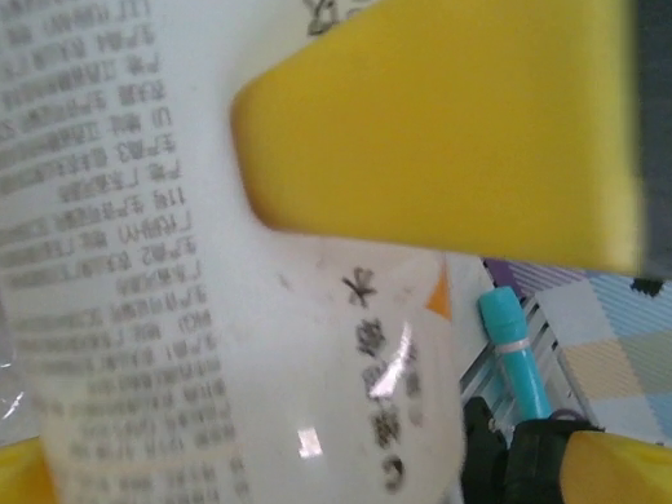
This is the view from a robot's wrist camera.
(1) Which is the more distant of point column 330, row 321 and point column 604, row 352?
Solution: point column 604, row 352
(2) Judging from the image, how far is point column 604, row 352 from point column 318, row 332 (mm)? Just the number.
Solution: 712
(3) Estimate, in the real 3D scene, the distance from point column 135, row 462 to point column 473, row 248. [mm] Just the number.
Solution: 49
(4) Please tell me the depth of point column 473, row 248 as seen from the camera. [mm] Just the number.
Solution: 51
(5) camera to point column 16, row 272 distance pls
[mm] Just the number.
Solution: 64
